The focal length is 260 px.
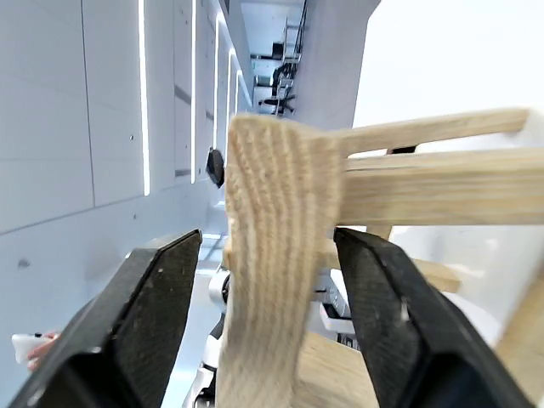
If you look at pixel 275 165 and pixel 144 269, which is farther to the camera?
pixel 275 165

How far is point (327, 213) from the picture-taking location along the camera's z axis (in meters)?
0.087

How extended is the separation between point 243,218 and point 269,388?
67 mm

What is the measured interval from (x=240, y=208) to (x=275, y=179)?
1.6cm

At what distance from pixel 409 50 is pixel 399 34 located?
6.7 centimetres

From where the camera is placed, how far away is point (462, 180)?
0.095m

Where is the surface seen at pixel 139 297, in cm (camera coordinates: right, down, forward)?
(-3.0, 1.8, 5.9)

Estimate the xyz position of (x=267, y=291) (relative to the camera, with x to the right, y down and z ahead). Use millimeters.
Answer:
(-1, 26, 93)

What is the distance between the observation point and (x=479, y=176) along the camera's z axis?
0.094m

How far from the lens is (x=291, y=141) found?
0.277 ft

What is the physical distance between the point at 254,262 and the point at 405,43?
0.570m

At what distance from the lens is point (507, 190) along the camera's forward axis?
9.4 centimetres

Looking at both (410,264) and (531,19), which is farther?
(531,19)

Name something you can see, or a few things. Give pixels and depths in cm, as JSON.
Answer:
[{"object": "board", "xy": [280, 254], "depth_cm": 9.1}]

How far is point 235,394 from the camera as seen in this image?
102 millimetres

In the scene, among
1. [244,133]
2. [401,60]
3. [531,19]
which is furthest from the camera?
[401,60]

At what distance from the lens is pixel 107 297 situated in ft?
0.192

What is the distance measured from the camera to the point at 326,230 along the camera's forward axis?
88mm
